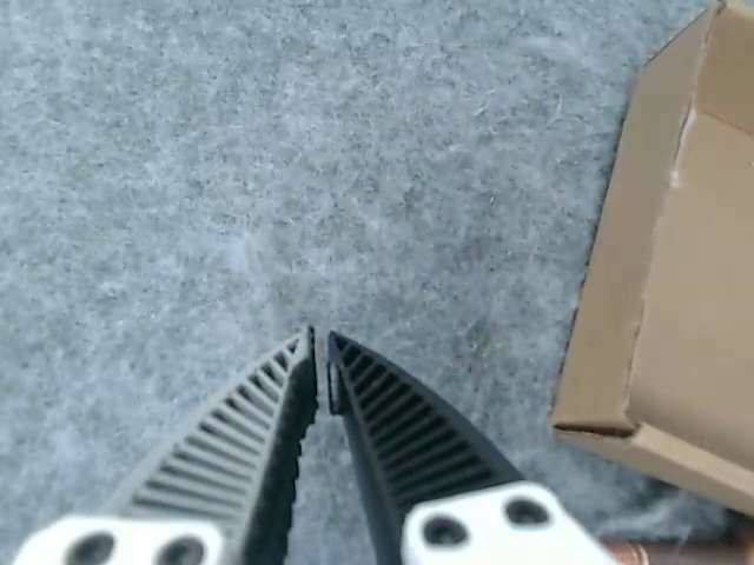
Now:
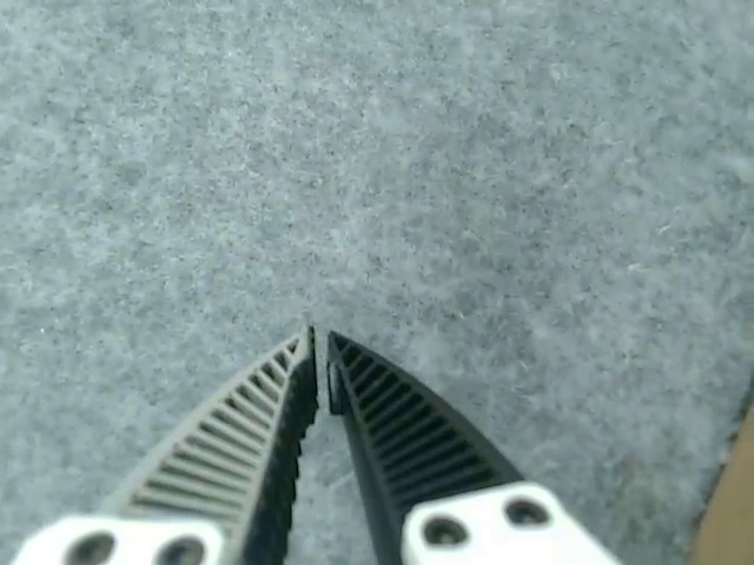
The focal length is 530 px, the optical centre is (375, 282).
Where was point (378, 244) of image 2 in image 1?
[197, 169]
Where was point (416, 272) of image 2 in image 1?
[240, 189]
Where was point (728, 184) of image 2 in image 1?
[537, 65]
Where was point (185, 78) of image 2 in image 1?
out of view
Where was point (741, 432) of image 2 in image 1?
[586, 278]
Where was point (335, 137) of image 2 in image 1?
[136, 77]
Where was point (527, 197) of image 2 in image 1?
[342, 104]
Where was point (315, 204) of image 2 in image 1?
[124, 142]
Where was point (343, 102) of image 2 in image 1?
[141, 46]
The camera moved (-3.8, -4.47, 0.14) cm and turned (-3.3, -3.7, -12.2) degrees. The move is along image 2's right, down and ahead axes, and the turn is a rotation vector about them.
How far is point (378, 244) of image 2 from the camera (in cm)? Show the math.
Match in image 1: (197, 169)
Lens distortion: small
With the camera's turn undone = (197, 169) rotated by (3.3, 3.7, 12.2) degrees = (262, 108)
Parallax in y = 108 − 244 = -136 px
Pixels from centre = 108 − 282 = -174 px
Depth = (focal length × move down − pixels from centre × move ahead) / parallax = (530 × (-4.47) − (-174) × 0.14) / (-136) = (-2369.1 − (-24.36)) / (-136) = -2344.74 / (-136) = 17.2 cm
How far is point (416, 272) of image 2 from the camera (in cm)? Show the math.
Match in image 1: (240, 189)
Lens distortion: small
With the camera's turn undone = (240, 189) rotated by (3.3, 3.7, 12.2) degrees = (300, 136)
Parallax in y = 136 − 272 = -136 px
Pixels from centre = 136 − 282 = -146 px
Depth = (focal length × move down − pixels from centre × move ahead) / parallax = (530 × (-4.47) − (-146) × 0.14) / (-136) = (-2369.1 − (-20.44)) / (-136) = -2348.66 / (-136) = 17.3 cm
